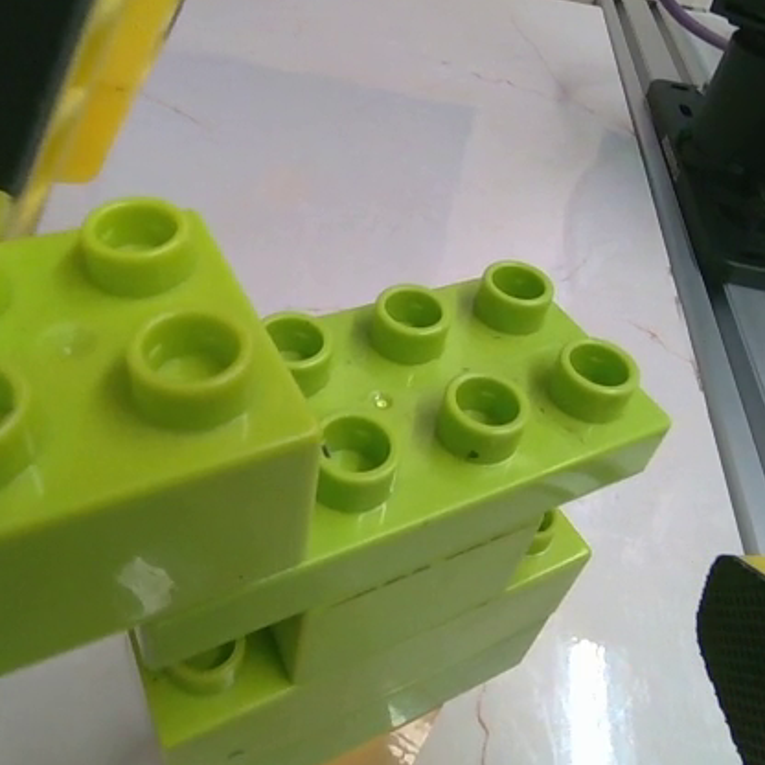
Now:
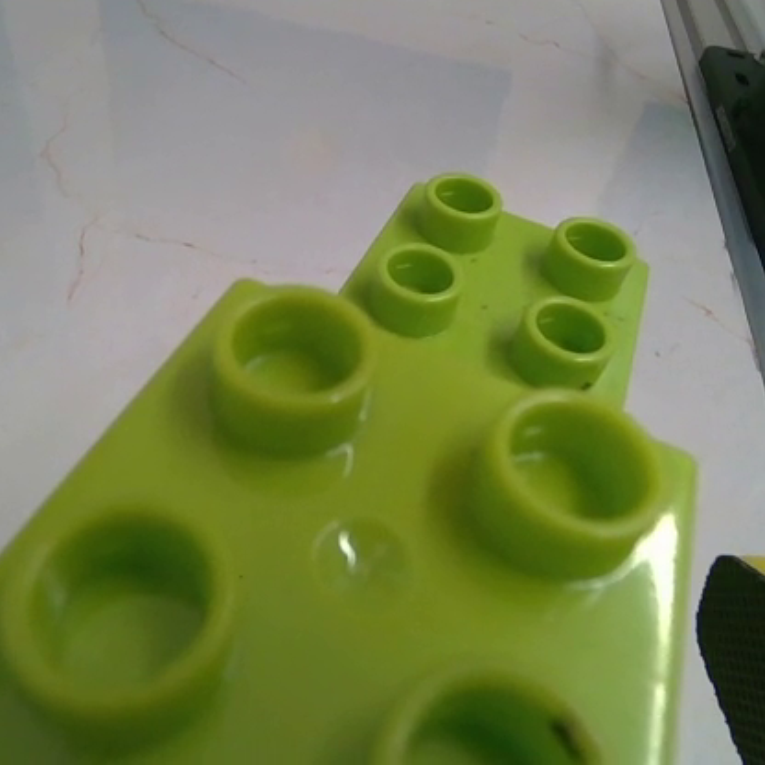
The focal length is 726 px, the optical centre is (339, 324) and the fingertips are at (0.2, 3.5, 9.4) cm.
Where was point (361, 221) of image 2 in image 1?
[316, 264]
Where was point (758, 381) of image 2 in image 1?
[700, 399]
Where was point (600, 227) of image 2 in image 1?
[522, 268]
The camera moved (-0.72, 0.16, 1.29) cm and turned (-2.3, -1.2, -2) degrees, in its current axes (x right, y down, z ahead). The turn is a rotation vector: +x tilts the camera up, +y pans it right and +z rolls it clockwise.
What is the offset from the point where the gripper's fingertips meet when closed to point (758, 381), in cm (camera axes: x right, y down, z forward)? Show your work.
Same point in image 1: (700, 399)
Lens distortion: small
Without the rotation = (700, 399) rotated by (2.3, 1.2, 2) degrees = (715, 383)
Disparity in x = 715 - 758 = -43 px
Pixels from centre = 715 - 339 = 376 px
Depth = (focal length · move right - pixels from centre · move ahead) / disparity = (726 · (-0.72) - 376 · 1.29) / (-43) = (-522.72 - 485.04) / (-43) = -1007.76 / (-43) = 23.4 cm
Right of the camera = (x - centre x) · depth / focal length = (758 - 339) · 23.4 / 726 = 13.5 cm
Down from the camera = (y - centre y) · depth / focal length = (381 - 324) · 23.4 / 726 = 1.8 cm
Offset = (right, down, depth) - fingertips = (13.5, 1.8, 23.4) - (0.2, 3.5, 9.4) = (13.3, -1.7, 14.0) cm
Between the fingers? no
